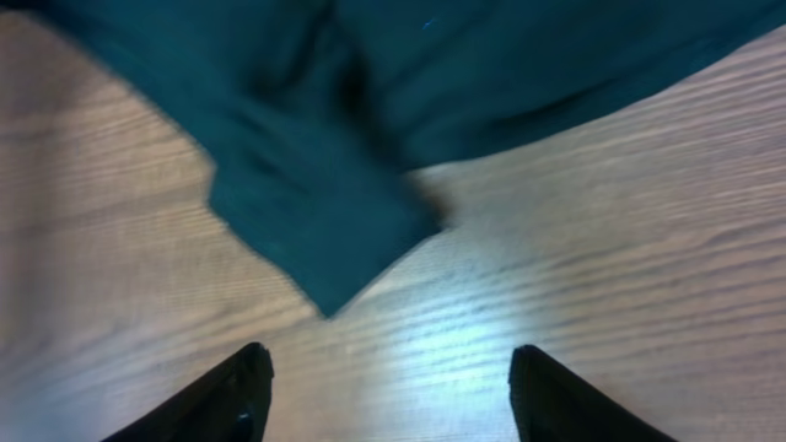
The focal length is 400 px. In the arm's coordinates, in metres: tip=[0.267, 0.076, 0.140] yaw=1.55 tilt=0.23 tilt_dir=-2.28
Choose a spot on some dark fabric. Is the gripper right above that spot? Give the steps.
Dark fabric: at (334, 93)
Going straight down, the gripper lands at: (435, 208)
Gap right in the picture ≈ -0.060 m
Gap up in the picture ≈ 0.065 m
Picture right, in the arm's axes = (cos(yaw), sin(yaw)) = (cos(1.55), sin(1.55)) = (0.021, 1.000)
Picture up, in the arm's axes = (-sin(yaw), cos(yaw)) = (-1.000, 0.021)
Move = gap right × picture right + gap up × picture up = -0.060 × (0.021, 1.000) + 0.065 × (-1.000, 0.021) = (-0.066, -0.059) m
New position = tip + move = (0.267, 0.076) + (-0.066, -0.059) = (0.201, 0.017) m
Distance to move = √((-0.066)² + (-0.059)²) = 0.089 m
Lined up (within 0.02 m)? 0.089 ≥ 0.02, so no
